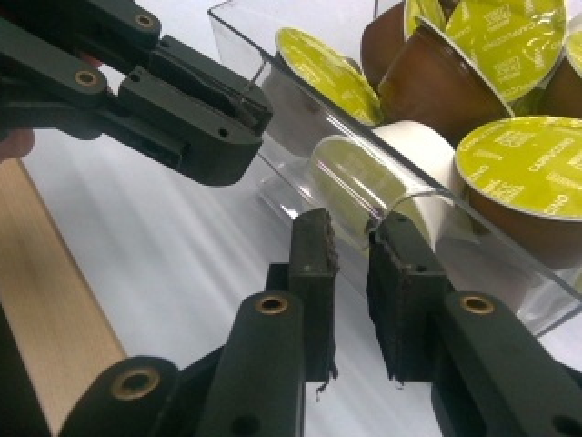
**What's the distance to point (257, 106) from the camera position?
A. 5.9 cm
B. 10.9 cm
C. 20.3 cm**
B

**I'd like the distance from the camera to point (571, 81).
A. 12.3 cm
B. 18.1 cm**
A

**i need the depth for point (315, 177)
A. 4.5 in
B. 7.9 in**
A

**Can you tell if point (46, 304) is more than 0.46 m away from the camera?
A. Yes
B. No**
B

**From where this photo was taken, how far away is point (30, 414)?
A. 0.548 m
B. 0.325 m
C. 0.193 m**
C

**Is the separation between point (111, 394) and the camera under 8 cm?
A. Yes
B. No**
A

